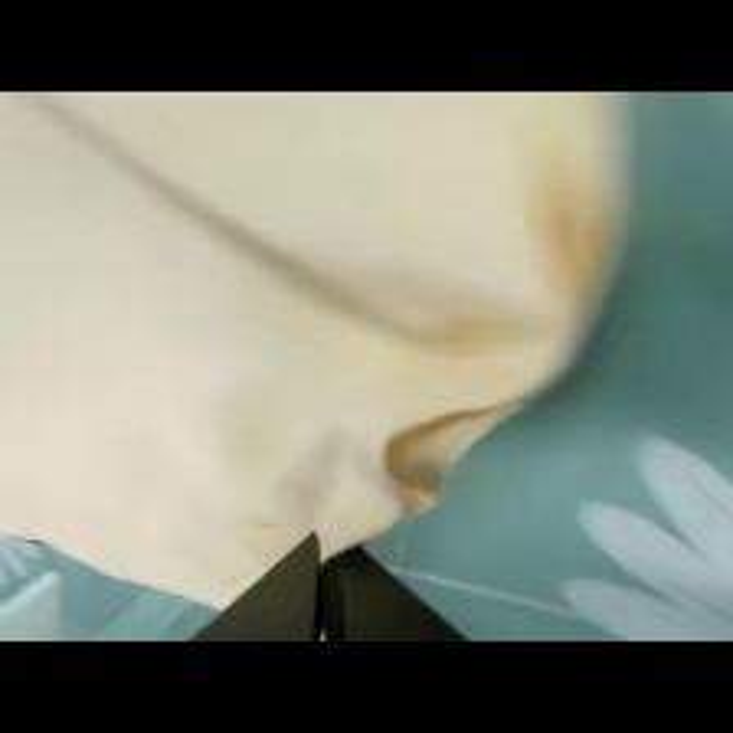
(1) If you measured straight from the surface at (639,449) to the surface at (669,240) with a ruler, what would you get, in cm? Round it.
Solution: I get 4 cm.
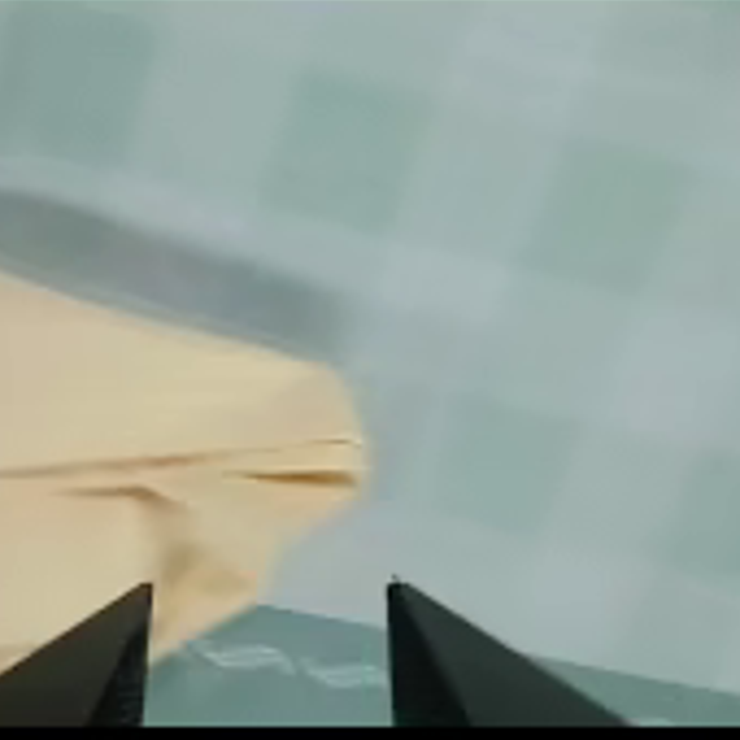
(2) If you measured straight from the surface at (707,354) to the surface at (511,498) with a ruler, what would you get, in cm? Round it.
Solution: I get 7 cm.
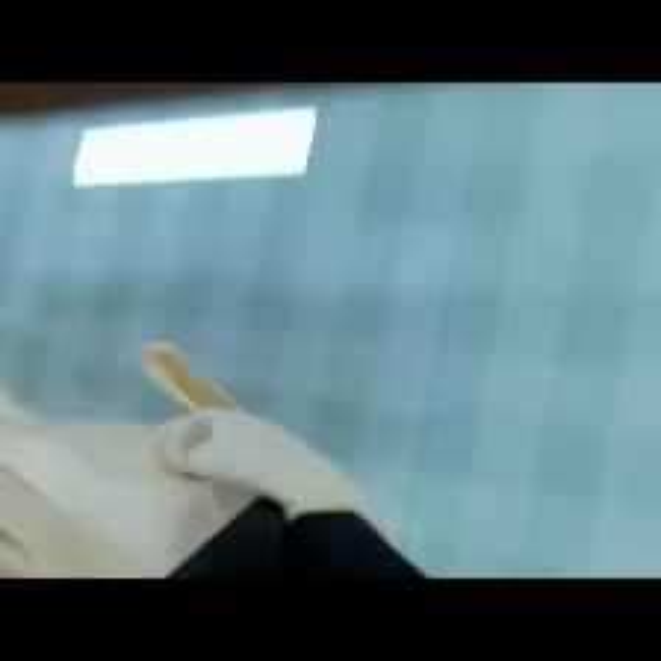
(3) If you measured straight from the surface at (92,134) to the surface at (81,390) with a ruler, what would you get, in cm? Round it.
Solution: I get 26 cm.
